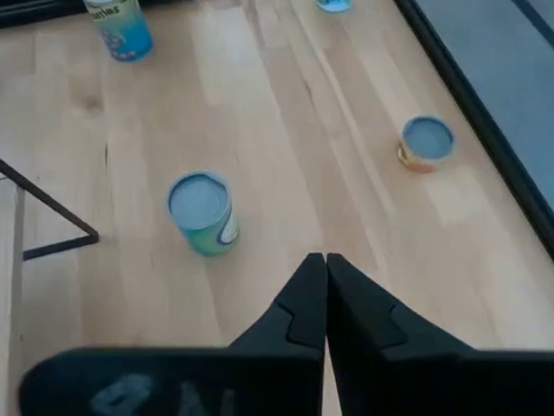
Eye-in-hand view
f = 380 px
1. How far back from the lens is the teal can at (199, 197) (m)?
0.379 metres
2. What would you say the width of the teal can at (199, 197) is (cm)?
5.8 centimetres
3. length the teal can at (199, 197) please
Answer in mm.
93 millimetres
